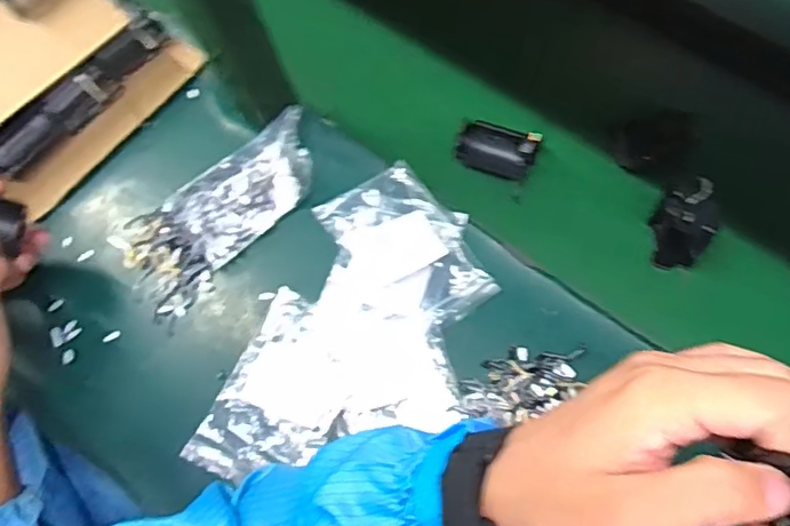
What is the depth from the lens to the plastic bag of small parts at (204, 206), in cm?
57.1
